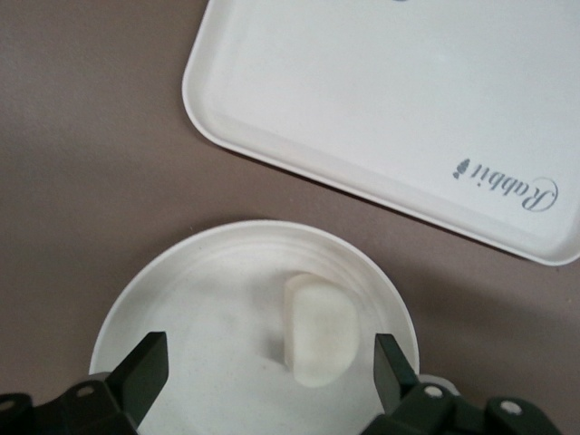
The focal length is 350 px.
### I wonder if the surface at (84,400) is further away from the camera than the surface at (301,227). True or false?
False

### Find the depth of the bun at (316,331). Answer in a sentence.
The bun at (316,331) is at a depth of 218 mm.

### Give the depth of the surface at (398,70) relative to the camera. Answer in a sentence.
The distance from the camera to the surface at (398,70) is 234 mm.

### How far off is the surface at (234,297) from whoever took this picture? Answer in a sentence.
The surface at (234,297) sits 227 mm from the camera.

